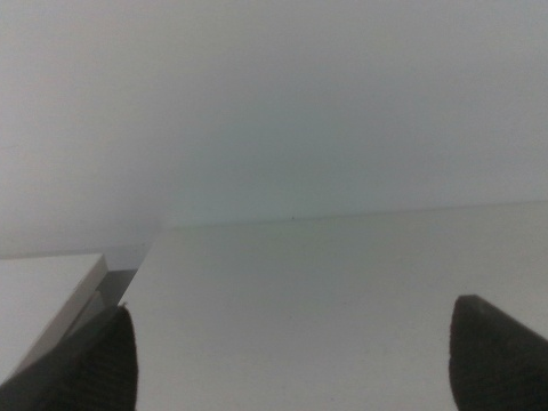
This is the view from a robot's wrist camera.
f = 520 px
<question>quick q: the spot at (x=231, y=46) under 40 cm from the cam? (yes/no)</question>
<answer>no</answer>
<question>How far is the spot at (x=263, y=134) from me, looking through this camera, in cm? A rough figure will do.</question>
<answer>roughly 62 cm</answer>
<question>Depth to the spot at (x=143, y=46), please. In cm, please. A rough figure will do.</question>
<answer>roughly 59 cm</answer>
